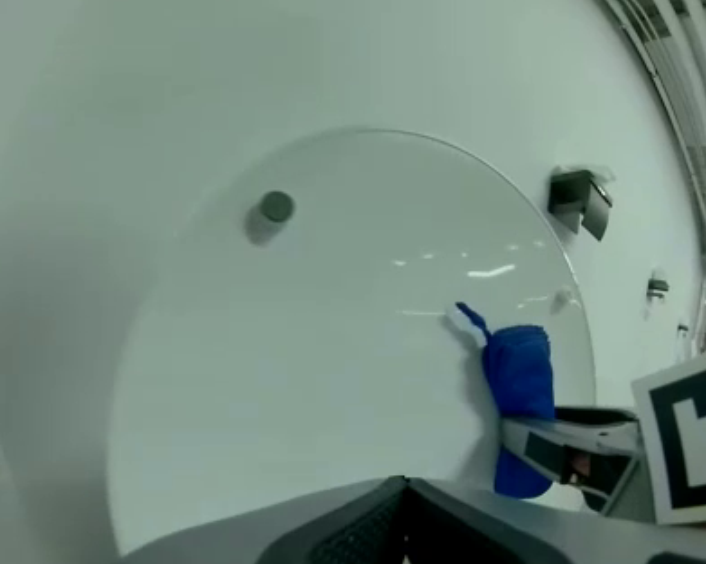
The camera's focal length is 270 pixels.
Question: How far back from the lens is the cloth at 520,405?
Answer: 15.8 centimeters from the camera.

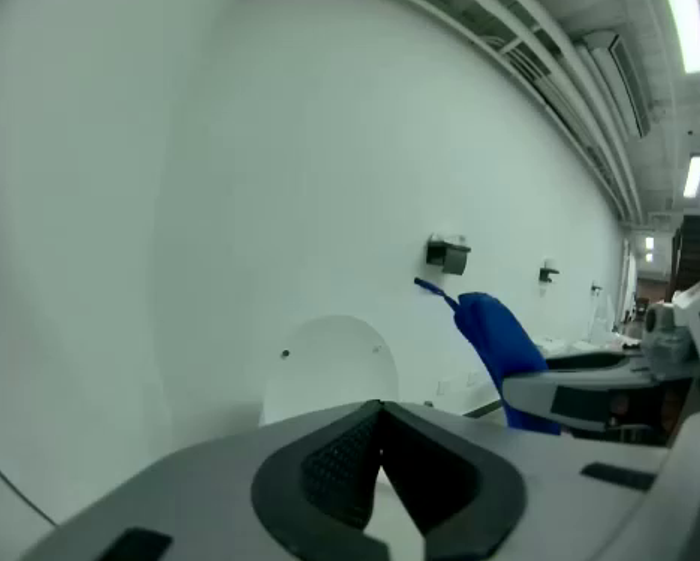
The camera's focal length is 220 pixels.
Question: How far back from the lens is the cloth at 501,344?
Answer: 13.2 centimeters from the camera.

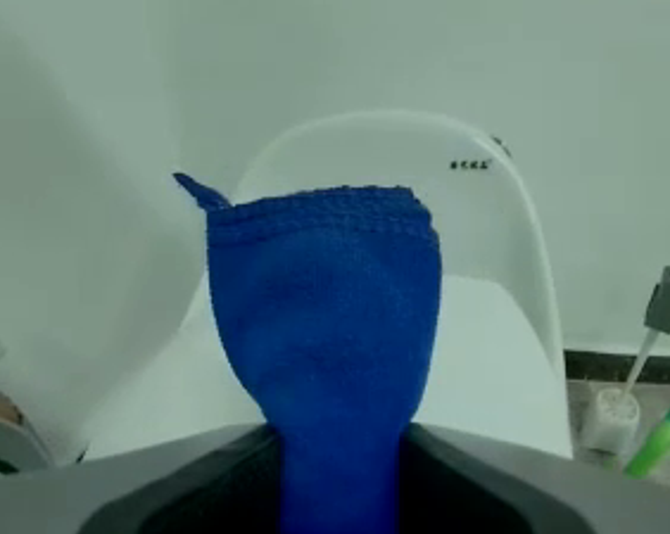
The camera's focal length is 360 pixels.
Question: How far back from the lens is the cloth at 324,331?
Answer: 9.9 centimeters from the camera.

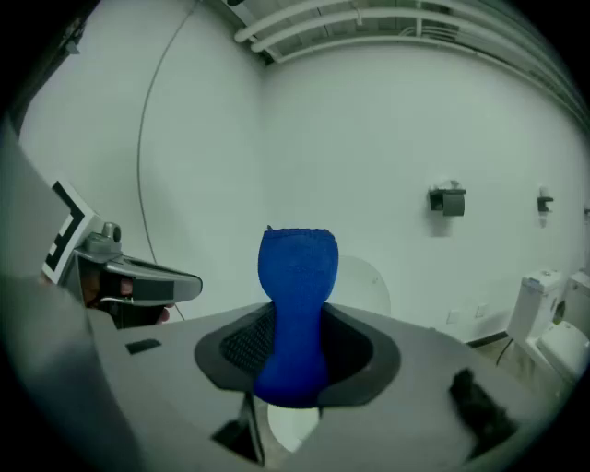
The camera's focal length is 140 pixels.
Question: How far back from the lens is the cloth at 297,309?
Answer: 9.4 centimeters from the camera.

